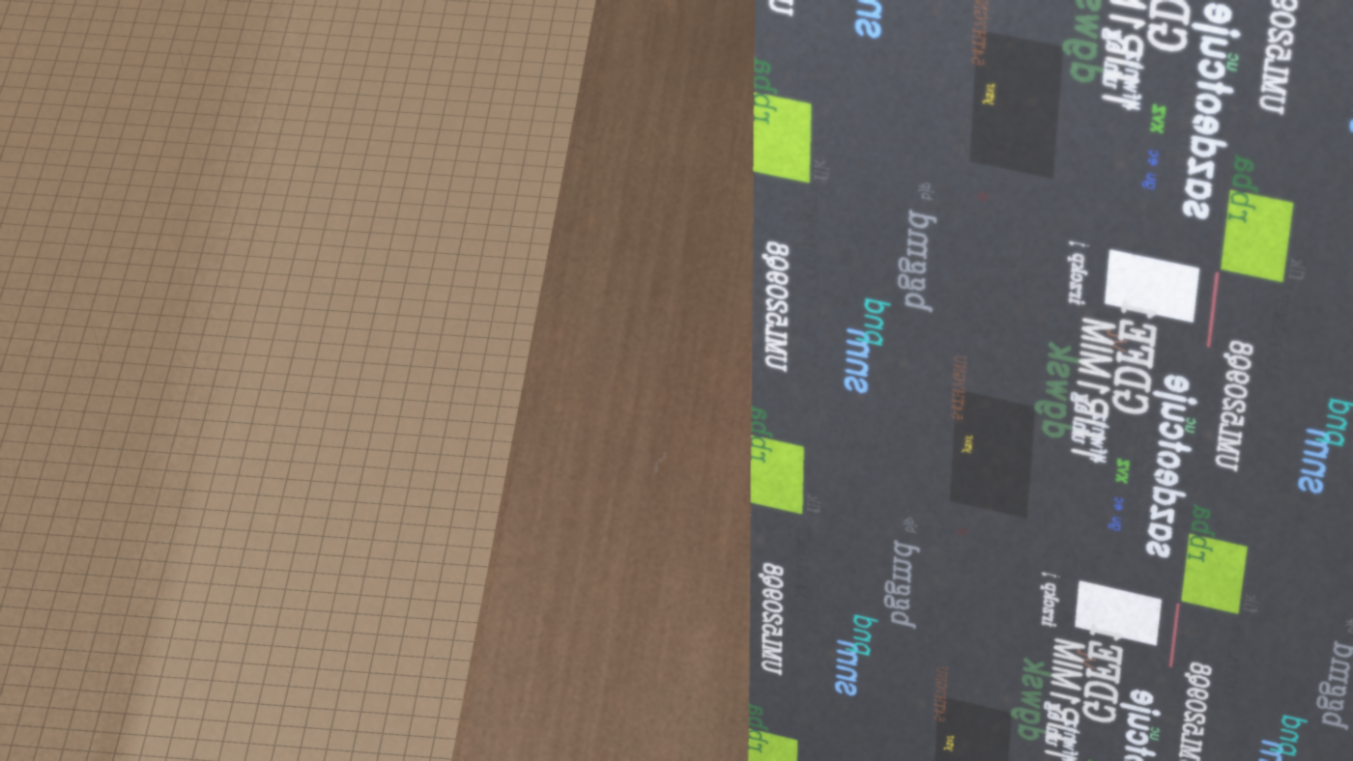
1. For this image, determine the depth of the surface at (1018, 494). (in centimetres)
Approx. 73 cm.
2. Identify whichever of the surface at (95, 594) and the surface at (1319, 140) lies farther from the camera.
The surface at (95, 594).
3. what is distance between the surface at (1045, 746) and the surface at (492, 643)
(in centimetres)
Approx. 16 cm.
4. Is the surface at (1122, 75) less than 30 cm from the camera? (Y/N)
N.
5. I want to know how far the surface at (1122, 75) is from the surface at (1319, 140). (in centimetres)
Approx. 3 cm.
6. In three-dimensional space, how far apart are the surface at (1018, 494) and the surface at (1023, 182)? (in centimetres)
Approx. 8 cm.
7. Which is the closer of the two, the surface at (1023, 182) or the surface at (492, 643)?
The surface at (1023, 182).
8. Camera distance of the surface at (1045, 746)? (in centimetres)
Approx. 78 cm.
